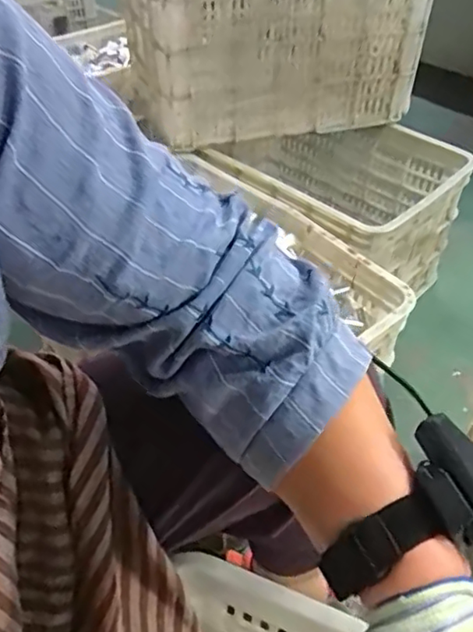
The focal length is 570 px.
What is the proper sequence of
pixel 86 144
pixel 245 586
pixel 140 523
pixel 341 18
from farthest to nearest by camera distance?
pixel 341 18
pixel 245 586
pixel 140 523
pixel 86 144

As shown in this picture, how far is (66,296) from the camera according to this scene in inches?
11.76

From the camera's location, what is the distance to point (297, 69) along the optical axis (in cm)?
98.8

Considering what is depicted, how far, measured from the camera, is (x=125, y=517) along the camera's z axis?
0.420 m

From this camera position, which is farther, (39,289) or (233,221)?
(233,221)

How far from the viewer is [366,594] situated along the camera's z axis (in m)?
0.277

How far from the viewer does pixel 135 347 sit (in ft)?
1.220

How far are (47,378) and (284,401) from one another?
0.664 feet

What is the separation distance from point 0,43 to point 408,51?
0.990m

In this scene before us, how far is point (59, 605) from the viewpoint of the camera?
1.363 ft

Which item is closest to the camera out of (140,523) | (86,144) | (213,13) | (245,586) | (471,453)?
(86,144)

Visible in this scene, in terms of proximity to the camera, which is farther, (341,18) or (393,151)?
(393,151)

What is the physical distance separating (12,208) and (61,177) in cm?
2.4

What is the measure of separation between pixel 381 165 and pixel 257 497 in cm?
89.5

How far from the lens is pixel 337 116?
1059 millimetres

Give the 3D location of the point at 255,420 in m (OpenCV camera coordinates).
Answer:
(0.011, 0.057, 0.313)

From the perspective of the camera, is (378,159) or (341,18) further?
(378,159)

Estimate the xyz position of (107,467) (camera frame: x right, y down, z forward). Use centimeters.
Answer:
(-9.2, 10.8, 41.7)

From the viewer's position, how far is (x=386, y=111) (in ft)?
3.577

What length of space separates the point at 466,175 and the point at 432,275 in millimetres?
230

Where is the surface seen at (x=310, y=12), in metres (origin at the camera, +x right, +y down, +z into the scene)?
(0.125, -0.512, 0.939)

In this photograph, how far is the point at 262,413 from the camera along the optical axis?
31.0cm

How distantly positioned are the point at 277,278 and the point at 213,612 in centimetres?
36.1
